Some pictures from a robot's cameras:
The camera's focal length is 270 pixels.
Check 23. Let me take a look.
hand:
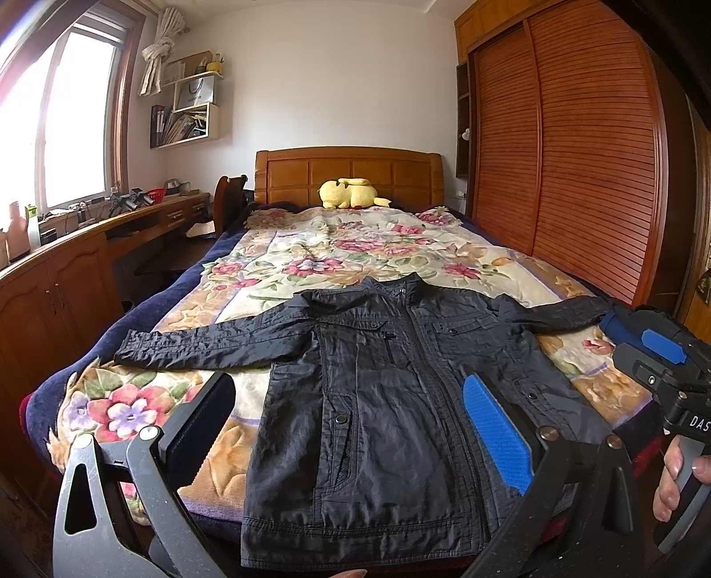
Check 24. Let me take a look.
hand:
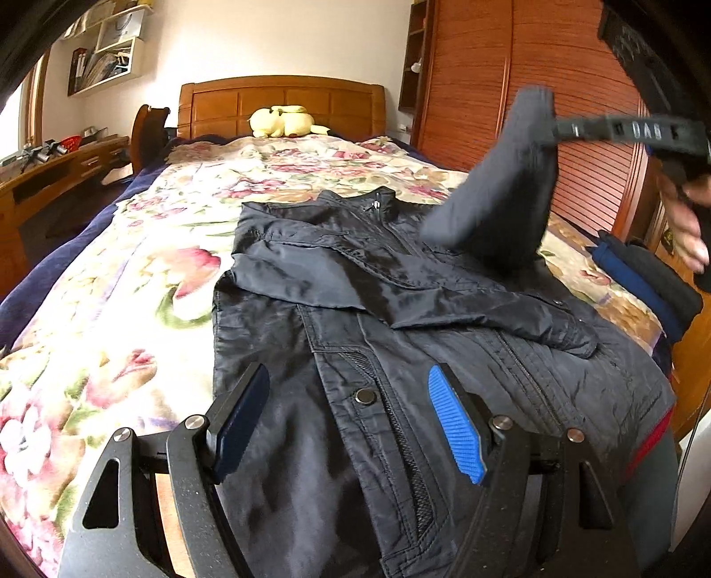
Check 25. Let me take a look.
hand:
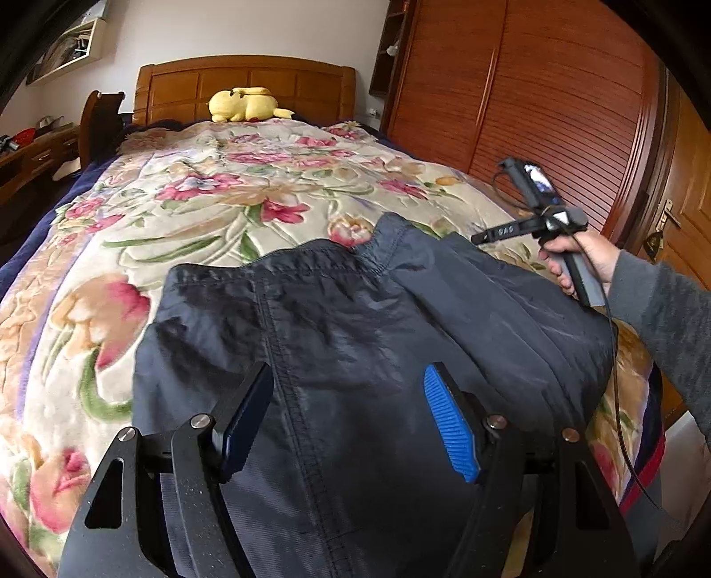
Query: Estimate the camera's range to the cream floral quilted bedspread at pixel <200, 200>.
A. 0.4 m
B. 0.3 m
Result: A
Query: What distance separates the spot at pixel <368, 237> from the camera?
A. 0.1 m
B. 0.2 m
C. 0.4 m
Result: C
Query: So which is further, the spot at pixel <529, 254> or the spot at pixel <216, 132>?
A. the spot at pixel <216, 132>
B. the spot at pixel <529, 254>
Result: A
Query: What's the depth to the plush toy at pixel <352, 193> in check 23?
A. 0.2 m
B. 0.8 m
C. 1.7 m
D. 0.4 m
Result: C
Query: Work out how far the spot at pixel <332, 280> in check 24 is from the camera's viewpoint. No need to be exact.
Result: 0.3 m
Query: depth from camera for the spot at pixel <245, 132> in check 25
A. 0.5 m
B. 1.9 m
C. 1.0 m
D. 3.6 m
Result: C
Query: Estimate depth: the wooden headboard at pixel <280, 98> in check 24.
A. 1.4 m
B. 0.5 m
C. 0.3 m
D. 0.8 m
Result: A
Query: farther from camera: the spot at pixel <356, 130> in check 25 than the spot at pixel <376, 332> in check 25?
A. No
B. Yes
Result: B
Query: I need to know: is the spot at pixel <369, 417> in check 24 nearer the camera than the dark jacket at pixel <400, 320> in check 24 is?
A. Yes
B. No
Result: A
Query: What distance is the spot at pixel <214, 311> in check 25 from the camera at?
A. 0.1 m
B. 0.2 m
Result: B
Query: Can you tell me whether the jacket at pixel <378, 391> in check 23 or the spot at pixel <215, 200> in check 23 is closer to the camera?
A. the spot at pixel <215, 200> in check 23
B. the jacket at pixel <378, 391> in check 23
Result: B
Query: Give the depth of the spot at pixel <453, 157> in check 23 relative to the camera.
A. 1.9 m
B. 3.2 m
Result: A
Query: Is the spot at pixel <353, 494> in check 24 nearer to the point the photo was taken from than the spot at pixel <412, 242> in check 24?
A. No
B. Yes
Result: B
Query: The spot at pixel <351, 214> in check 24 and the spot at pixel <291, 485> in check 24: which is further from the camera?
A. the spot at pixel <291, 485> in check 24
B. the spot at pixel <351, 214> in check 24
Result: B
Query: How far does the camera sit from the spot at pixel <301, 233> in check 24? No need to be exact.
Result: 0.4 m
